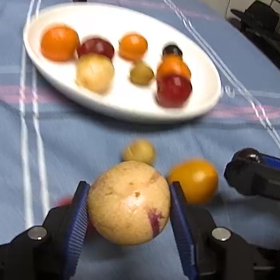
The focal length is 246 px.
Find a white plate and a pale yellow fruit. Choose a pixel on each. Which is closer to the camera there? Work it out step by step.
White plate: at (202, 107), depth ≈ 24.4 cm
Pale yellow fruit: at (129, 203), depth ≈ 9.8 cm
Compare the depths: 9.8 < 24.4
Closer to the camera: pale yellow fruit
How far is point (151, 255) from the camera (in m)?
0.16
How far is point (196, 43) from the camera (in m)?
0.43
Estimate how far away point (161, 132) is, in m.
0.25
